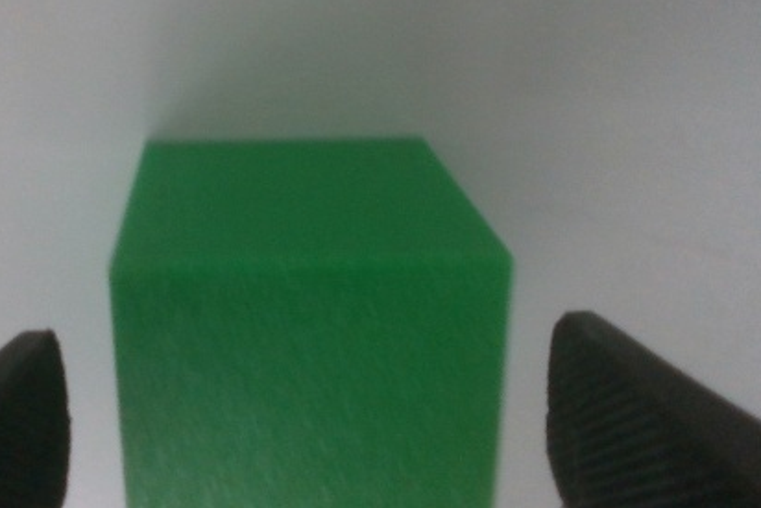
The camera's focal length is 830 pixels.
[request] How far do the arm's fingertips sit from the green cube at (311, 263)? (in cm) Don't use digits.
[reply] three centimetres
